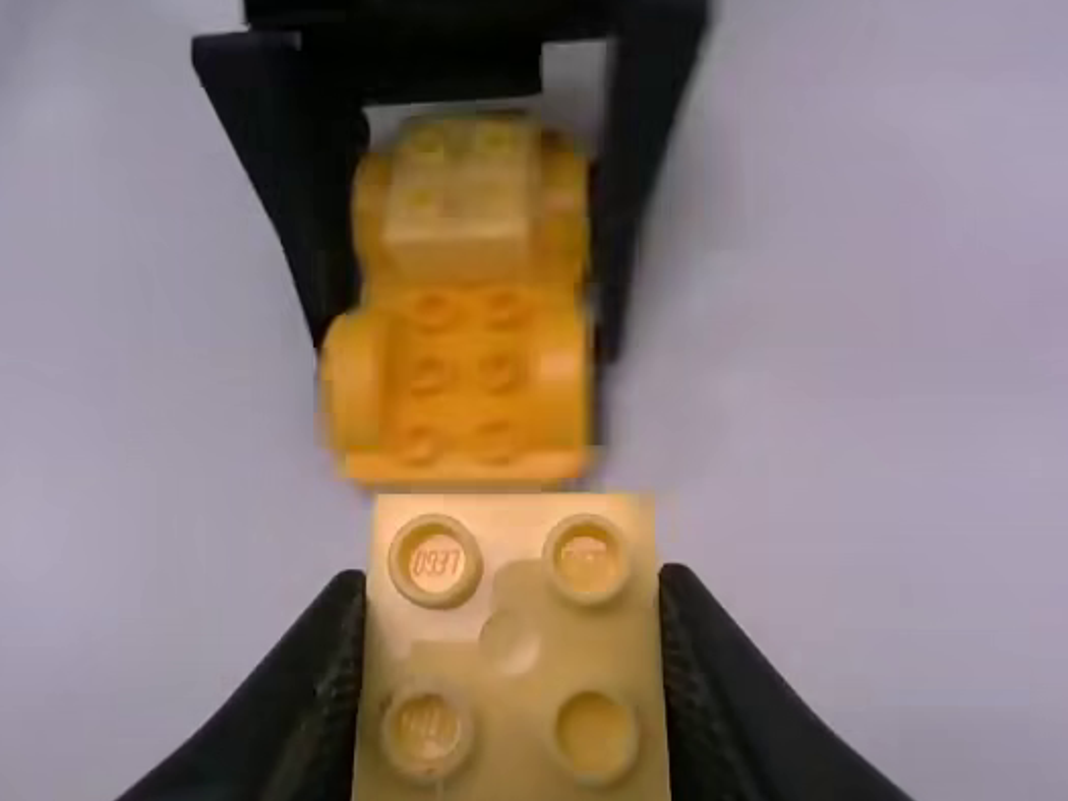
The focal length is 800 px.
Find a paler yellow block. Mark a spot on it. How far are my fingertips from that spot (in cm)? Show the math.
Where the fingertips would meet: pixel (517, 616), depth ≈ 9.5 cm
Paler yellow block: pixel (511, 635), depth ≈ 8.7 cm
Forward = object depth - fingertip depth = 8.7 - 9.5 = -0.8 cm
Right of the fingertips ≈ -0.1 cm
Down from the fingertips ≈ -0.1 cm
Total distance = √(forward² + right² + down²) = √((-0.8)² + (-0.1)² + (-0.1)²) = 0.8 cm
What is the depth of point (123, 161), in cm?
25.0
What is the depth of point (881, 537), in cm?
16.6
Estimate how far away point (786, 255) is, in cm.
20.3
